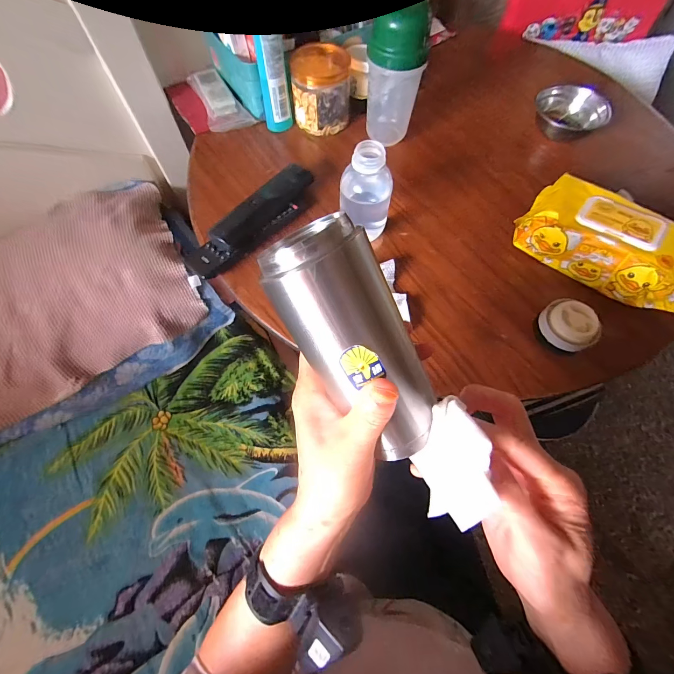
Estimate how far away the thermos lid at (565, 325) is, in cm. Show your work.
Edges: (536, 324), (601, 324)
True span ≈ 8.3 cm
Span in pixels = 601 - 536 = 65 px
Focal length ≈ 320 px
Distance from the camera = focal length · true span / span in pixels = 320 · 8.3 / 65 = 40.9 cm
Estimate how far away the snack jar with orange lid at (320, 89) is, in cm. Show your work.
Edges: (320, 42), (320, 136)
True span ≈ 16.4 cm
Span in pixels = 136 - 42 = 94 px
Distance from the camera = focal length · true span / span in pixels = 320 · 16.4 / 94 = 55.8 cm
